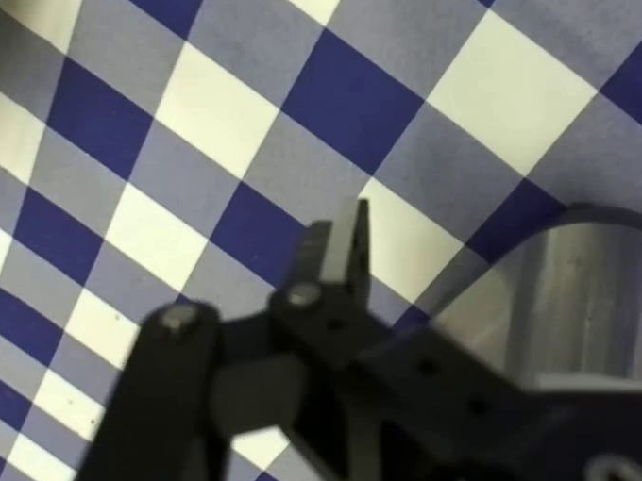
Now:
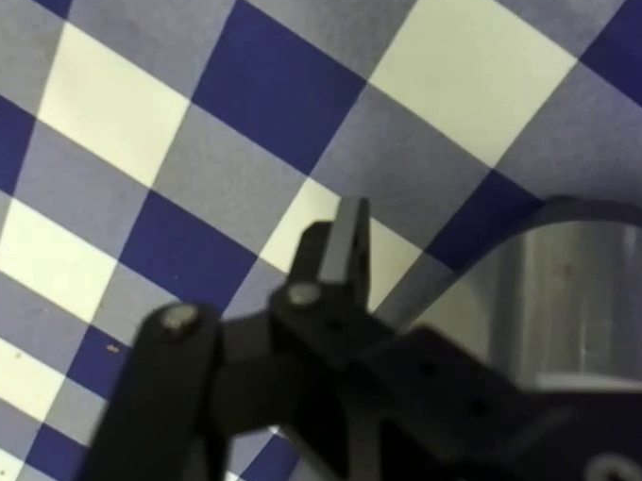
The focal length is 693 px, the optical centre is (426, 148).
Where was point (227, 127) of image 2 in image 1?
[307, 133]
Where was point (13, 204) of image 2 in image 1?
[127, 187]
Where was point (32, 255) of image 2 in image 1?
[138, 231]
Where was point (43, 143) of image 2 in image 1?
[157, 139]
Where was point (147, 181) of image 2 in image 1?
[239, 174]
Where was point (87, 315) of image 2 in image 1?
[178, 285]
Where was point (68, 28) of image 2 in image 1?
[187, 47]
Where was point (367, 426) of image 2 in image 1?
on the gripper
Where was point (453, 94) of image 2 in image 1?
[495, 114]
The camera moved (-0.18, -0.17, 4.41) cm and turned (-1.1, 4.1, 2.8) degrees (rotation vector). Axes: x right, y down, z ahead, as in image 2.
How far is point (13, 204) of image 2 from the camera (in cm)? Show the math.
Same point in image 1: (127, 187)
Lens distortion: small
Corrected for the turn = (127, 187) rotated by (1.1, -4.1, -2.8) degrees = (69, 191)
Shift in x = 69 − 13 = 56 px
Pixels from centre = 69 − 426 = -357 px
Depth = (focal length × move right − pixels from centre × move ahead) / shift = (693 × (-0.18) − (-357) × 4.41) / 56 = (-124.74 − (-1574.37)) / 56 = 1449.63 / 56 = 25.9 cm
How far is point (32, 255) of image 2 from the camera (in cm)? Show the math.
Same point in image 1: (138, 231)
Lens distortion: small
Corrected for the turn = (138, 231) rotated by (1.1, -4.1, -2.8) degrees = (83, 236)
Shift in x = 83 − 32 = 51 px
Pixels from centre = 83 − 426 = -343 px
Depth = (focal length × move right − pixels from centre × move ahead) / shift = (693 × (-0.18) − (-343) × 4.41) / 51 = (-124.74 − (-1512.63)) / 51 = 1387.89 / 51 = 27.2 cm
